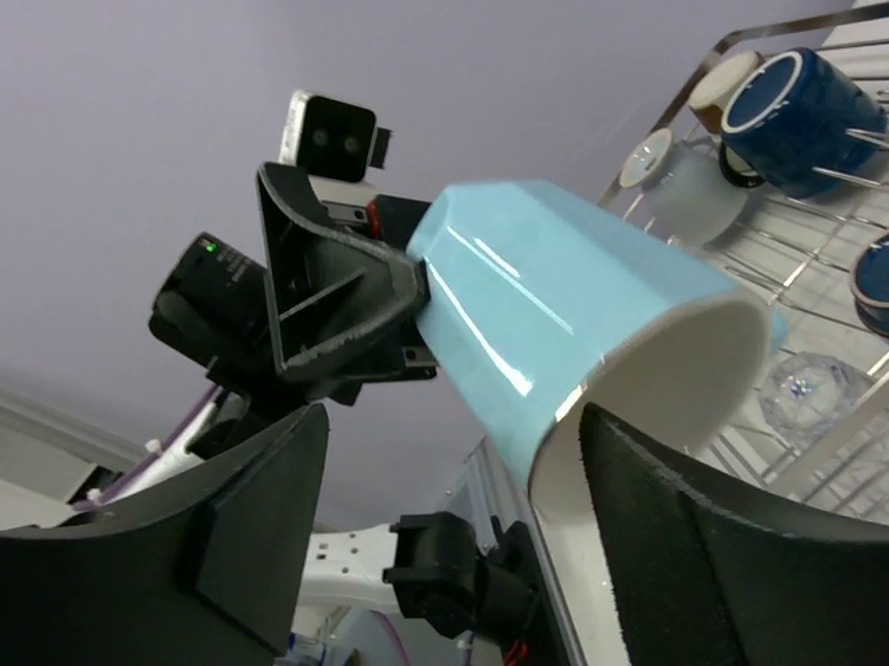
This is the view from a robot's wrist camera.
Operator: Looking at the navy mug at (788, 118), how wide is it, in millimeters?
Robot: Around 110 mm across.
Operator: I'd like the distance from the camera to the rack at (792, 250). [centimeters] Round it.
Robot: Around 47 cm.
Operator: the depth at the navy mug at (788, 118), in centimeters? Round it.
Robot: Close to 40 cm.
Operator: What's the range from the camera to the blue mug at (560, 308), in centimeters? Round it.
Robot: Estimated at 13 cm.
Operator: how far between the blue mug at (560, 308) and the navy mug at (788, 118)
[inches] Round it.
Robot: Looks like 15 in.
